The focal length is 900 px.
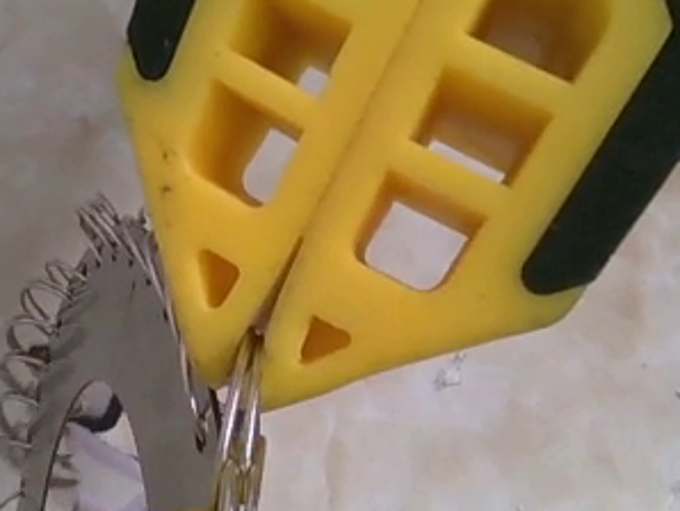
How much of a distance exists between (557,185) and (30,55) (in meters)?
0.295

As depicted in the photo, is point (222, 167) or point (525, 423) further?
point (525, 423)

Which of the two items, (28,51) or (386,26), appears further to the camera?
(28,51)

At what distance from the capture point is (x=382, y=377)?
0.914 ft

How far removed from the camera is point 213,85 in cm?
8.9

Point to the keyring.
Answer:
(240, 457)

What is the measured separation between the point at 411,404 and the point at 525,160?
0.198m

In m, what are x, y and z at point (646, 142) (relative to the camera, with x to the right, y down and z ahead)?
(0.026, -0.010, 0.080)

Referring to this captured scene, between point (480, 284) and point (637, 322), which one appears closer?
point (480, 284)

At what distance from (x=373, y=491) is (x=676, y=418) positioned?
95 mm

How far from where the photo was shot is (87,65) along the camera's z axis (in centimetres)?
33.4

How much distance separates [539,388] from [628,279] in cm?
5.2

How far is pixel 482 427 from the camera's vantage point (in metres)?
0.273

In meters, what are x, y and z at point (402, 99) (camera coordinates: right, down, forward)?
(0.006, -0.014, 0.084)

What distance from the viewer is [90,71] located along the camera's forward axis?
13.09 inches

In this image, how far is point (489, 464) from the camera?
0.268m

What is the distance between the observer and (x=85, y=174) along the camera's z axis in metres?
0.308

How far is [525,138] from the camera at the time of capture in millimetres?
88
